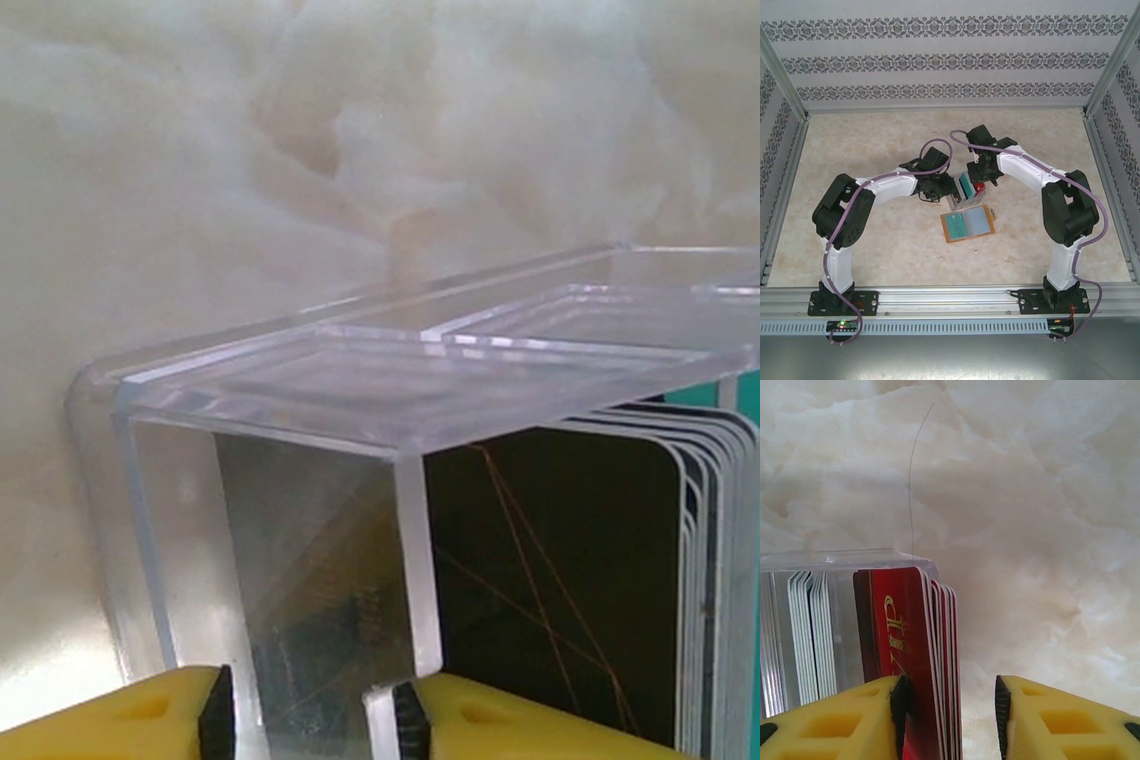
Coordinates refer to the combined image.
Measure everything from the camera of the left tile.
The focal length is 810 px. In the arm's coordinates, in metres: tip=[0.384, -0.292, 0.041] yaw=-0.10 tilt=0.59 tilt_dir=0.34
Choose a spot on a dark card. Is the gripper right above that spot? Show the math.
Dark card: pixel (568, 552)
Going straight down, the gripper lands at: (301, 695)
Error right in the image ~ 0.014 m
Error up in the image ~ 0.024 m
Image right, in the arm's axes = (cos(yaw), sin(yaw)) = (cos(-0.10), sin(-0.10)) = (0.995, -0.100)
Image up, in the arm's axes = (-sin(yaw), cos(yaw)) = (0.100, 0.995)
Move = error right * image right + error up * image up = 0.014 * (0.995, -0.100) + 0.024 * (0.100, 0.995) = (0.016, 0.022) m
Goal = tip + move = (0.384, -0.292) + (0.016, 0.022) = (0.400, -0.270) m
Distance to move = sqrt(0.016**2 + 0.022**2) = 0.027 m
Lined up (within 0.02 m)? 0.027 >= 0.02, so no
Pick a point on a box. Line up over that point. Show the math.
Box: pixel (528, 351)
Going straight down, the gripper lands at: (301, 695)
Error right in the image ~ 0.029 m
Error up in the image ~ 0.040 m
Image right, in the arm's axes = (cos(yaw), sin(yaw)) = (cos(-0.10), sin(-0.10)) = (0.995, -0.100)
Image up, in the arm's axes = (-sin(yaw), cos(yaw)) = (0.100, 0.995)
Move = error right * image right + error up * image up = 0.029 * (0.995, -0.100) + 0.040 * (0.100, 0.995) = (0.033, 0.037) m
Goal = tip + move = (0.384, -0.292) + (0.033, 0.037) = (0.417, -0.255) m
Distance to move = sqrt(0.033**2 + 0.037**2) = 0.050 m
Already lined up (within 0.02 m)? 0.050 >= 0.02, so no
